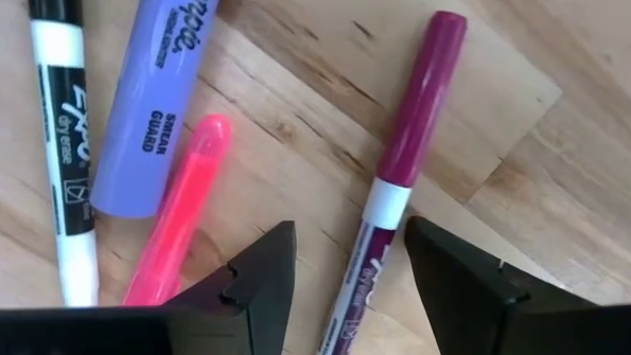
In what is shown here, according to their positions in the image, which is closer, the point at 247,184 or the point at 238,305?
the point at 238,305

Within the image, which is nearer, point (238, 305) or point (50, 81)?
point (238, 305)

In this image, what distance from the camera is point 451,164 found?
0.292 ft

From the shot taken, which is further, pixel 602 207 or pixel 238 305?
pixel 602 207

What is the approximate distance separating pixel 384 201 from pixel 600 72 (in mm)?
61

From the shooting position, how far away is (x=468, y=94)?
0.084 m

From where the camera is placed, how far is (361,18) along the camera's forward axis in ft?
0.269

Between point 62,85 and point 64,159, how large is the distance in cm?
1.9

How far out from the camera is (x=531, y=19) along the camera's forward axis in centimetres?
7.8

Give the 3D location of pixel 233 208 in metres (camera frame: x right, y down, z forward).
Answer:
(-0.023, 0.009, 0.097)

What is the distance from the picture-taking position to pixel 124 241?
102 millimetres

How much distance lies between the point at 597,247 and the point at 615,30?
0.057 m

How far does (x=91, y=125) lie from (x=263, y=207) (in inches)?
2.03

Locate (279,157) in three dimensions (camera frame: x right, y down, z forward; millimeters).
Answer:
(-10, -5, 92)

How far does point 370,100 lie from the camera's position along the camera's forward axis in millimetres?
87

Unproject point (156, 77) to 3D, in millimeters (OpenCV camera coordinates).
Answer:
(-36, -23, 79)

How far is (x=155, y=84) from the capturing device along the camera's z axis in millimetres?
80

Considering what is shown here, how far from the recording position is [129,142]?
83 mm

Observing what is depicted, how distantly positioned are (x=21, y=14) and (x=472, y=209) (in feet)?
0.412

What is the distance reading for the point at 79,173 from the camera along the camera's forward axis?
0.092 m

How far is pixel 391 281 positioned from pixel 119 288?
8.2 centimetres
